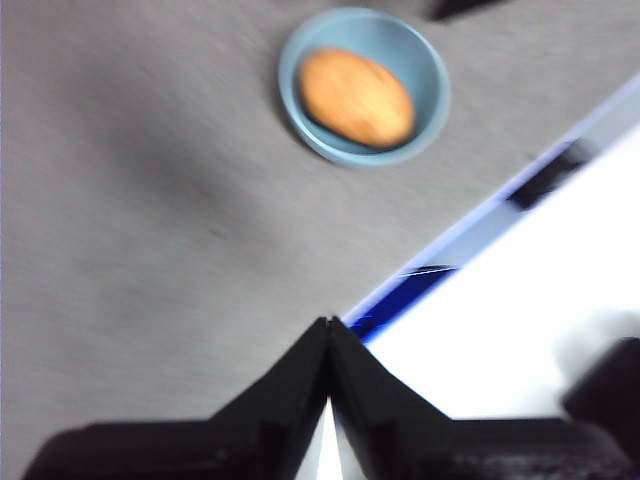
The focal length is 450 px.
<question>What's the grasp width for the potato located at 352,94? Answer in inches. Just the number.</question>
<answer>2.3</answer>
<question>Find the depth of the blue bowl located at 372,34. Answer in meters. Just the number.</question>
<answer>0.357</answer>
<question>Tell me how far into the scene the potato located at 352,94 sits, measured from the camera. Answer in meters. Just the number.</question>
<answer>0.332</answer>
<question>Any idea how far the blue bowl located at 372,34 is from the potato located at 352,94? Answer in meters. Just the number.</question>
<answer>0.063</answer>
